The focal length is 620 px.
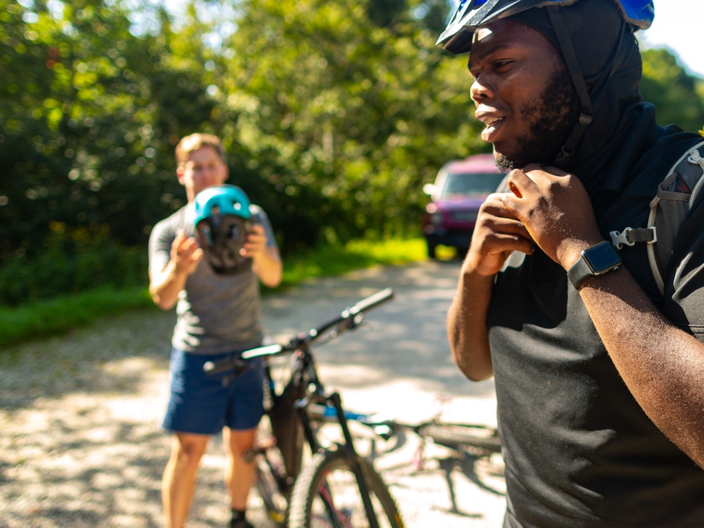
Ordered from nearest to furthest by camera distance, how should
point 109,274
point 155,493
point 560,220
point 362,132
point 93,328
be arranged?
point 560,220, point 155,493, point 93,328, point 109,274, point 362,132

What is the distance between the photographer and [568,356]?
3.69 feet

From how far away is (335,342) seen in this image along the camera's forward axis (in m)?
7.15

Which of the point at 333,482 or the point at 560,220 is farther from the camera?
the point at 333,482

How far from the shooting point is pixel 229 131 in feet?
42.6

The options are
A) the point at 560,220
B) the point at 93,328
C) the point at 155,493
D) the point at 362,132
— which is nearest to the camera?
the point at 560,220

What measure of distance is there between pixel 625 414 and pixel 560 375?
135mm

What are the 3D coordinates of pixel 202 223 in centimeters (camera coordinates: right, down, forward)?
(-66, -18, 283)

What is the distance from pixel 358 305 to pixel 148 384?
12.5 ft

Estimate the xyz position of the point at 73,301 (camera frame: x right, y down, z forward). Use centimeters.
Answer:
(-357, 48, 825)

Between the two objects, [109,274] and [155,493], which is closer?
[155,493]

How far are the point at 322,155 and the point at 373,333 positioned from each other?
9544 mm

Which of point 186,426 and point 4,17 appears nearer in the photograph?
point 186,426

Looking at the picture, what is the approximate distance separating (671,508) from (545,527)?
269 mm

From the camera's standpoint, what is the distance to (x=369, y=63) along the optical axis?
18634 millimetres

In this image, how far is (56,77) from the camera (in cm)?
1015

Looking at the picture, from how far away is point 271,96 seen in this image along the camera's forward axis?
18.1 metres

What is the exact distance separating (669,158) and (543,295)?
354 millimetres

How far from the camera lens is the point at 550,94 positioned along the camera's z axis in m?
1.19

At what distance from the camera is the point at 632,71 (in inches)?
49.2

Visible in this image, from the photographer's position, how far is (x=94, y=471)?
441 centimetres

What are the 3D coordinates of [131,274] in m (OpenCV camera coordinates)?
(-3.32, 0.15, 9.62)

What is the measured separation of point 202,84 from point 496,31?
12049 millimetres
